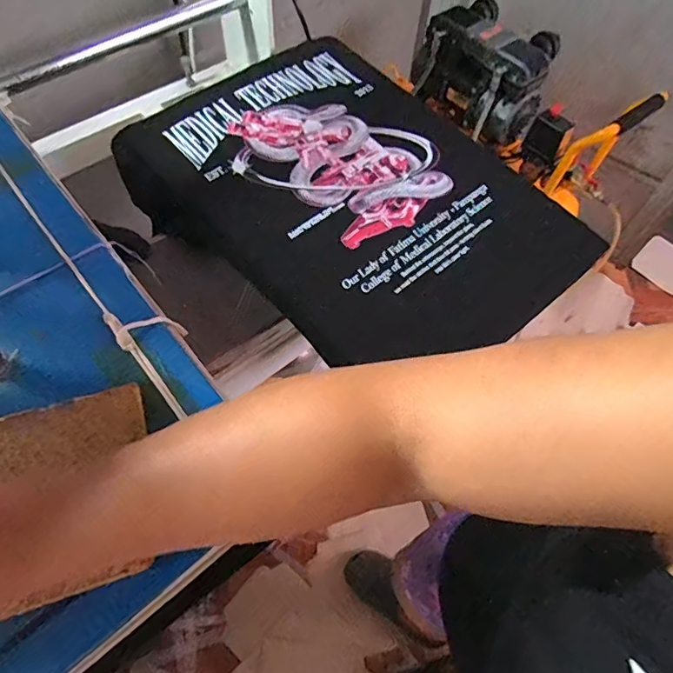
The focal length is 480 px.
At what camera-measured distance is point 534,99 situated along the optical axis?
976mm

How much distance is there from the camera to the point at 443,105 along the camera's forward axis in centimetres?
110.8

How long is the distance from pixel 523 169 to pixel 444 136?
45.6 cm

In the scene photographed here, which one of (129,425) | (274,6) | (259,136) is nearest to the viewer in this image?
(129,425)

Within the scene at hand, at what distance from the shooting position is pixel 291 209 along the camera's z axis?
64.9cm

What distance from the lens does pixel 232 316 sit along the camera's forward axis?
2.087 feet

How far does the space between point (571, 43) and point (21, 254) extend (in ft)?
5.115

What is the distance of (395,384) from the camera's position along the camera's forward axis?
251 millimetres

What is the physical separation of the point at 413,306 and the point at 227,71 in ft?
2.171

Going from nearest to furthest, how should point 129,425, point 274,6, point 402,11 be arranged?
point 129,425
point 274,6
point 402,11

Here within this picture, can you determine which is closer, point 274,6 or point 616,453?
point 616,453

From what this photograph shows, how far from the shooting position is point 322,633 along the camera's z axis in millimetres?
1151

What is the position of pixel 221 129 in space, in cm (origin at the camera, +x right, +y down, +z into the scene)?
(-17.3, -31.0, 72.5)

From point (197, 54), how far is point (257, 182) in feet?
1.551

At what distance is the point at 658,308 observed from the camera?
1633 millimetres

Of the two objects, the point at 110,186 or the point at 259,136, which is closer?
the point at 259,136

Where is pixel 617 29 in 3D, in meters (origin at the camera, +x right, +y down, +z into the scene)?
(0.712, -0.778, 1.222)

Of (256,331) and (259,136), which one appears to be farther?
(259,136)

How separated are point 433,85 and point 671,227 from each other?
3.945 ft

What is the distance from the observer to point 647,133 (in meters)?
1.242

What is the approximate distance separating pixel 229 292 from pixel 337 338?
0.162 metres

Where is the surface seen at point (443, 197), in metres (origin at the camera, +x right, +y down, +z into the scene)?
(0.147, -0.190, 0.663)

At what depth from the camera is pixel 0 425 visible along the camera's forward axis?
36.4 centimetres
